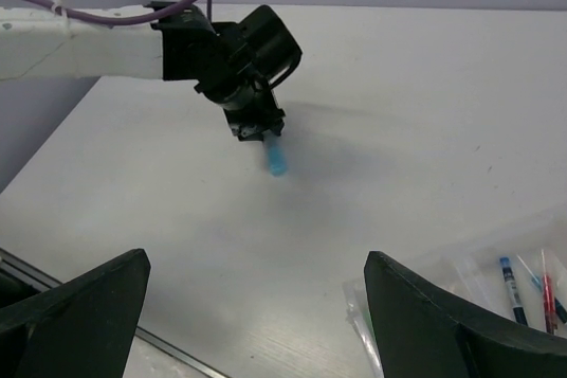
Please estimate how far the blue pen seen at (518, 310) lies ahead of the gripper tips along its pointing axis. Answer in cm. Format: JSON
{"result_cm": 11.2}
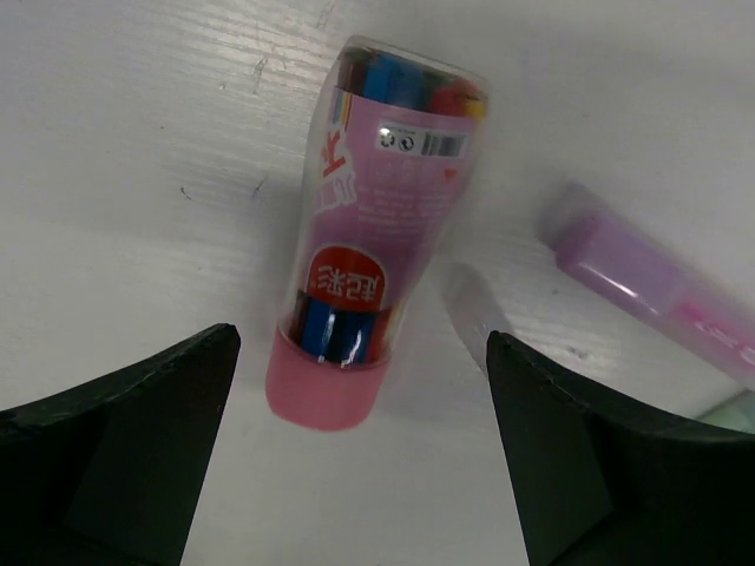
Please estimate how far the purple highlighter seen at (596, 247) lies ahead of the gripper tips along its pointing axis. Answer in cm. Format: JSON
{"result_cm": 3.3}
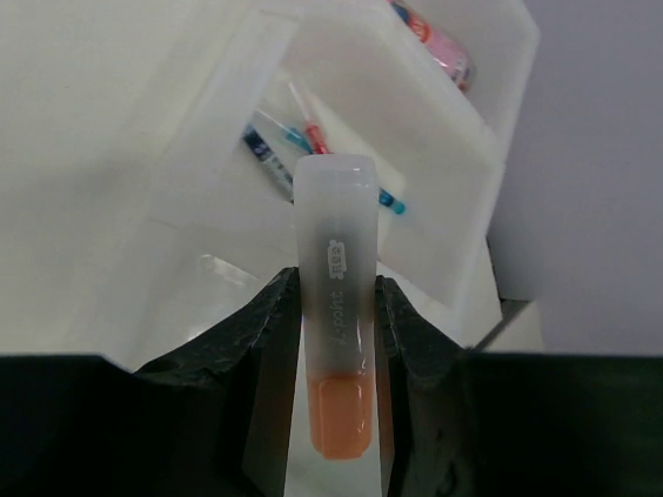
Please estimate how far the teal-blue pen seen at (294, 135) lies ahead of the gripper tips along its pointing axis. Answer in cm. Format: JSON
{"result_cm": 14.1}
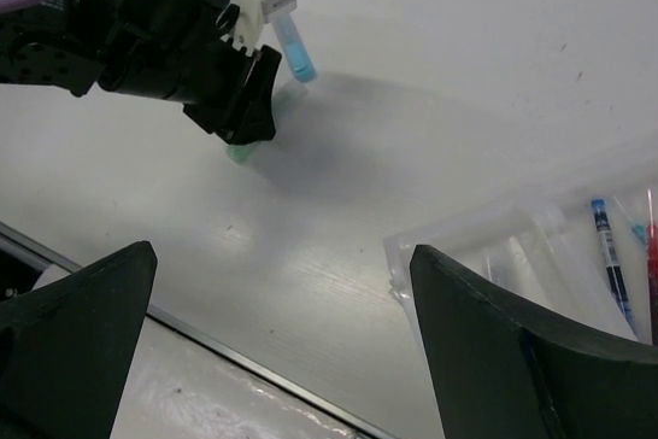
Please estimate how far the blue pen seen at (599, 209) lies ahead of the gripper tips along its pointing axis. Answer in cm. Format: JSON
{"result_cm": 16.3}
